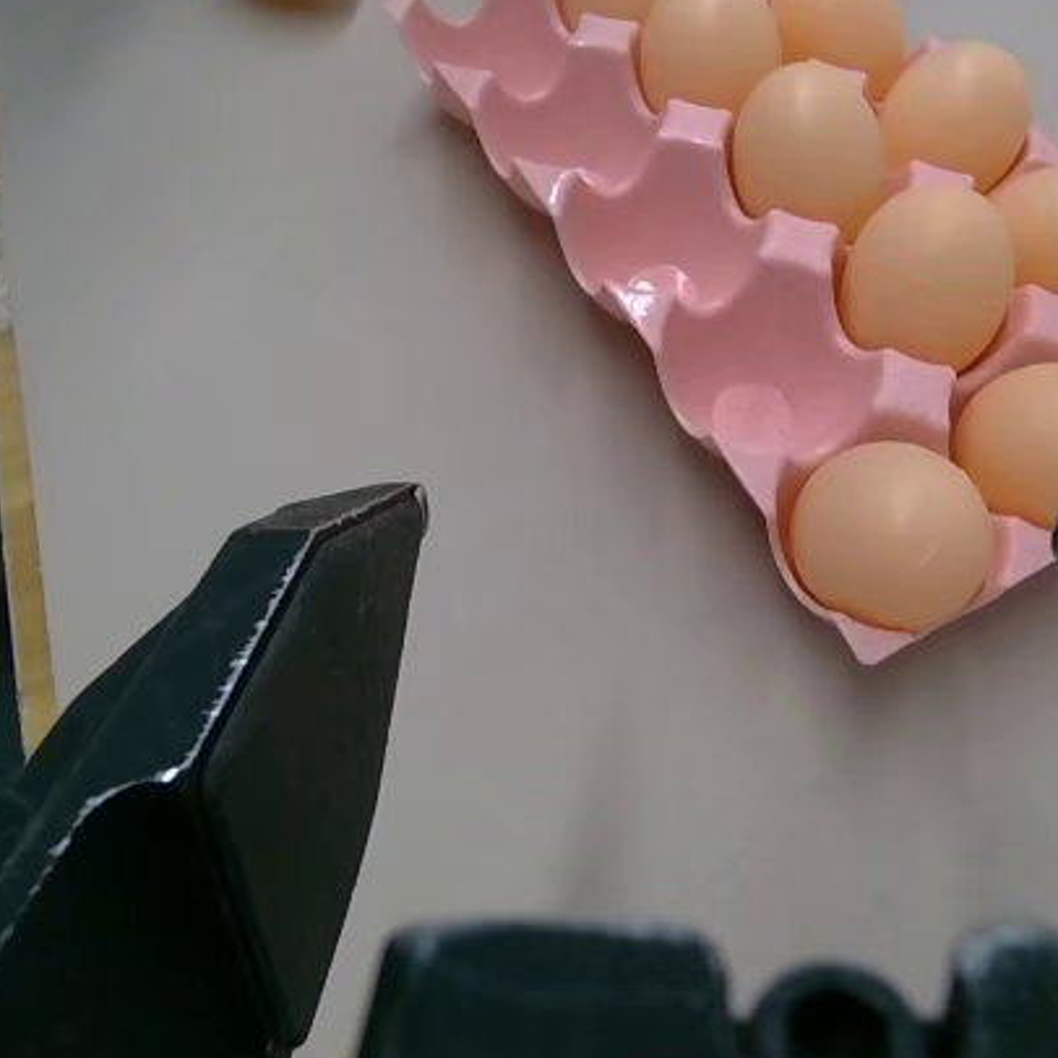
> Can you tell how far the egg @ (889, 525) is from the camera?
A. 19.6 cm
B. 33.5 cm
A.
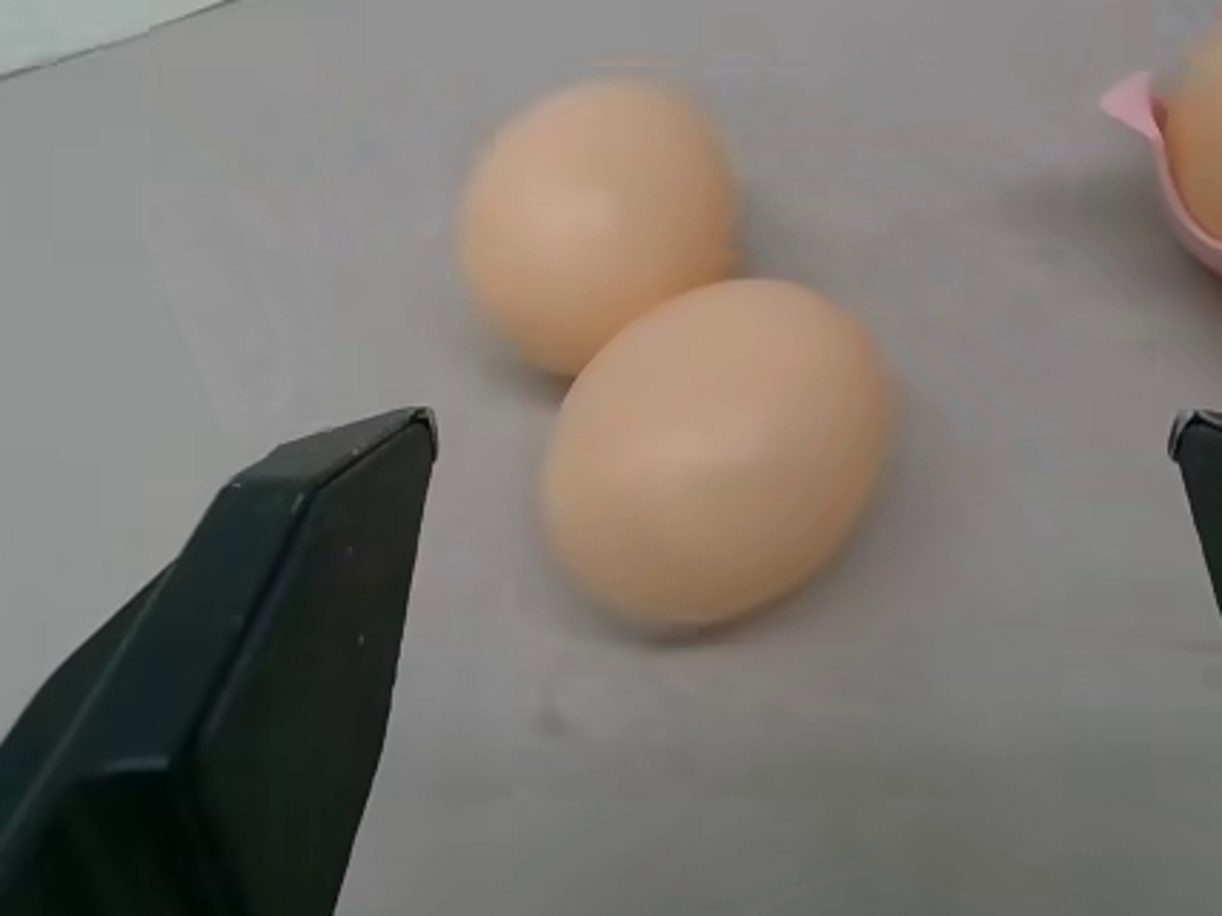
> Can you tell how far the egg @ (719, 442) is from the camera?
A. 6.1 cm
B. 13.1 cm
B.
